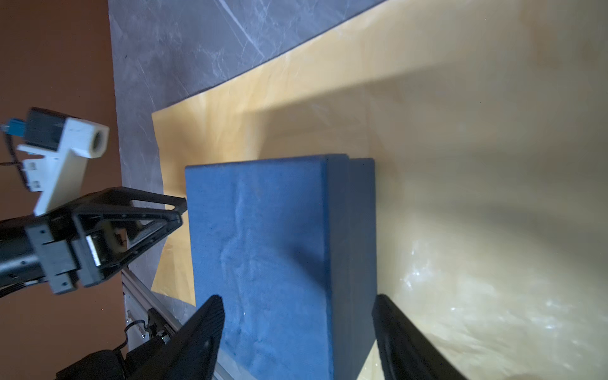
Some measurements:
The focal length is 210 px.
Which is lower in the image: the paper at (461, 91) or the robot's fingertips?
In the image, the robot's fingertips appear lower than the paper at (461, 91).
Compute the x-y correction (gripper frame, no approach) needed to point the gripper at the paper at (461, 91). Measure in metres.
The sideways and vertical offset from the gripper's axis to the paper at (461, 91) is 0.094 m right and 0.078 m up.
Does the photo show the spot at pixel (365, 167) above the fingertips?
Yes.
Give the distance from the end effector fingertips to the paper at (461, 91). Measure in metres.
The straight-line distance between the gripper tips and the paper is 0.141 m.
